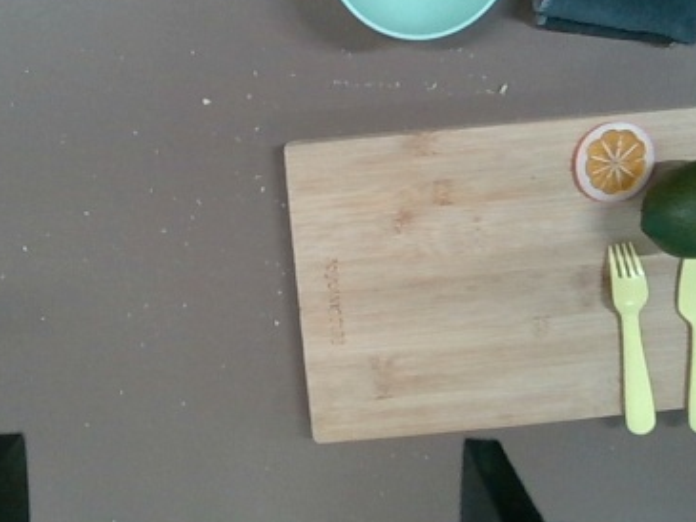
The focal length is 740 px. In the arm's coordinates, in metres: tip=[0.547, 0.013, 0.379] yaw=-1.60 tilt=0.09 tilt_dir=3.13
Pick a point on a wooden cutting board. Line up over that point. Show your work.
Wooden cutting board: pixel (454, 284)
Going straight down, the gripper lands at: (279, 161)
Gap right in the image ≈ 0.129 m
Gap up in the image ≈ -0.092 m
Image right, in the arm's axes = (cos(yaw), sin(yaw)) = (cos(-1.60), sin(-1.60)) = (-0.029, -1.000)
Image up, in the arm's axes = (-sin(yaw), cos(yaw)) = (1.000, -0.029)
Move = gap right × image right + gap up × image up = 0.129 × (-0.029, -1.000) + (-0.092) × (1.000, -0.029) = (-0.096, -0.126) m
Goal = tip + move = (0.547, 0.013) + (-0.096, -0.126) = (0.451, -0.113) m
Length of the move = √((-0.096)² + (-0.126)²) = 0.158 m
Lined up before moving (within 0.02 m)? 0.158 ≥ 0.02, so no
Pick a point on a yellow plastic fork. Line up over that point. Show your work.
Yellow plastic fork: pixel (628, 281)
Going straight down, the gripper lands at: (279, 161)
Gap right in the image ≈ 0.254 m
Gap up in the image ≈ -0.089 m
Image right, in the arm's axes = (cos(yaw), sin(yaw)) = (cos(-1.60), sin(-1.60)) = (-0.029, -1.000)
Image up, in the arm's axes = (-sin(yaw), cos(yaw)) = (1.000, -0.029)
Move = gap right × image right + gap up × image up = 0.254 × (-0.029, -1.000) + (-0.089) × (1.000, -0.029) = (-0.096, -0.251) m
Goal = tip + move = (0.547, 0.013) + (-0.096, -0.251) = (0.451, -0.238) m
Length of the move = √((-0.096)² + (-0.251)²) = 0.269 m
Lined up before moving (within 0.02 m)? 0.269 ≥ 0.02, so no
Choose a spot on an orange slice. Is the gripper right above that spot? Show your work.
Orange slice: pixel (614, 155)
Going straight down, the gripper lands at: (279, 161)
Gap right in the image ≈ 0.239 m
Gap up in the image ≈ 0.004 m
Image right, in the arm's axes = (cos(yaw), sin(yaw)) = (cos(-1.60), sin(-1.60)) = (-0.029, -1.000)
Image up, in the arm's axes = (-sin(yaw), cos(yaw)) = (1.000, -0.029)
Move = gap right × image right + gap up × image up = 0.239 × (-0.029, -1.000) + 0.004 × (1.000, -0.029) = (-0.003, -0.239) m
Goal = tip + move = (0.547, 0.013) + (-0.003, -0.239) = (0.544, -0.226) m
Length of the move = √((-0.003)² + (-0.239)²) = 0.239 m
Lined up (within 0.02 m)? 0.239 ≥ 0.02, so no
